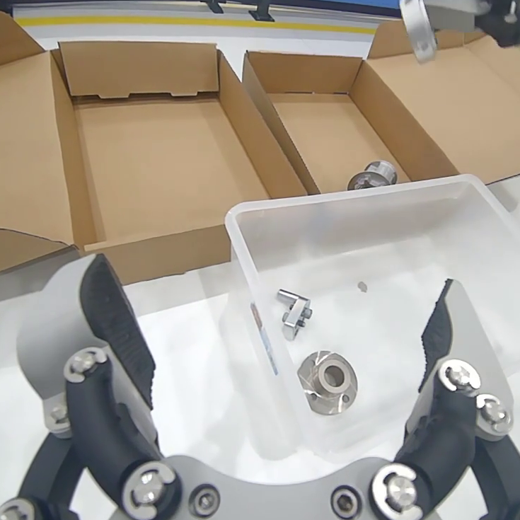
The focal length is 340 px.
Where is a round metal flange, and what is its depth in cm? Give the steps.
Position in the image: (326, 377)
Endpoints: (317, 351), (341, 412)
Apparent size = sqrt((341 - 317)**2 + (412 - 351)**2) = 66 px
Real size ~ 5.6 cm
Distance = focal length * real size / apparent size = 340 * 5.6 / 66 = 28.8 cm
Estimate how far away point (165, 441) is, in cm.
26.8
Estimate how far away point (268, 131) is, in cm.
40.2
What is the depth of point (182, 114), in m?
0.480
